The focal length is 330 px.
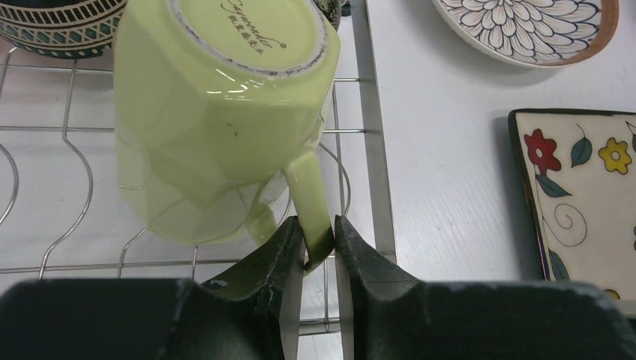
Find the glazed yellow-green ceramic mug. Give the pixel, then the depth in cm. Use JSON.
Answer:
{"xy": [218, 112], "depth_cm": 8.9}

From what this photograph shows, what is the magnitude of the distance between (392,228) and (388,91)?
0.121 meters

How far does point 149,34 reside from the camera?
0.287 feet

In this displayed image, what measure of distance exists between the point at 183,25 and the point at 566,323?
10.1cm

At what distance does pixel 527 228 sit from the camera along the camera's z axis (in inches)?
10.65

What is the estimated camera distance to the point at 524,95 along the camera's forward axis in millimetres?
309

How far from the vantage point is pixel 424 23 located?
1.036 ft

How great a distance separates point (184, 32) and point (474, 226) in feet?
0.823

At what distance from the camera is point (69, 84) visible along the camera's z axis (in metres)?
0.244

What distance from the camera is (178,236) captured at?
145 millimetres

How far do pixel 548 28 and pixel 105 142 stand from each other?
1.374 ft

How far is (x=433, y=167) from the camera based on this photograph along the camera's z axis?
0.273m

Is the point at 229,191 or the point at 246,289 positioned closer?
the point at 246,289

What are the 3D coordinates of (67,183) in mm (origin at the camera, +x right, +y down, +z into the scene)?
(-181, 0, 228)

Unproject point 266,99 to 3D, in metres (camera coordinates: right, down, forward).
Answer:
(-0.015, -0.023, 0.089)

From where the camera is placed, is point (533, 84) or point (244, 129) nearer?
point (244, 129)

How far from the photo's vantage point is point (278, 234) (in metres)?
0.115

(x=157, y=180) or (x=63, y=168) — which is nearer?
(x=157, y=180)

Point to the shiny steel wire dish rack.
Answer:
[372, 150]
